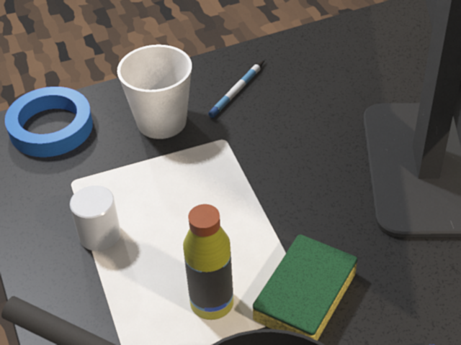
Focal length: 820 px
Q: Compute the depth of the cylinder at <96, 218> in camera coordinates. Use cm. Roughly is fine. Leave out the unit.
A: 88
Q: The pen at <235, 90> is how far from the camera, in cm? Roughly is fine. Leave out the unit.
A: 109
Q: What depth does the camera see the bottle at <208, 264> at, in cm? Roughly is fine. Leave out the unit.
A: 78
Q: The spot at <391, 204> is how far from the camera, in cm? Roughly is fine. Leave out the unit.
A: 94
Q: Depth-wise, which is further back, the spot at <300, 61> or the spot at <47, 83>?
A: spot at <47, 83>
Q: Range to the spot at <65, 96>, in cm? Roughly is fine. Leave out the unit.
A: 107
